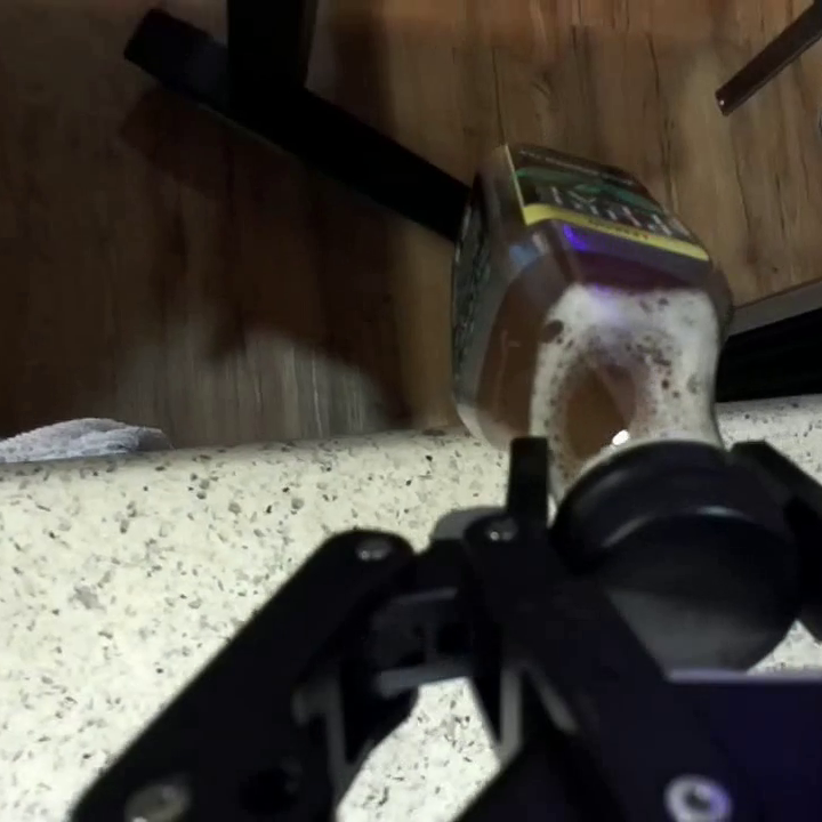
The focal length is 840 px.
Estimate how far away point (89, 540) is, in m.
0.289
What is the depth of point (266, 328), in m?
1.083
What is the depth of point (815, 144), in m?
1.394
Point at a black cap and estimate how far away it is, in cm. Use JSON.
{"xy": [670, 523], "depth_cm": 12.9}
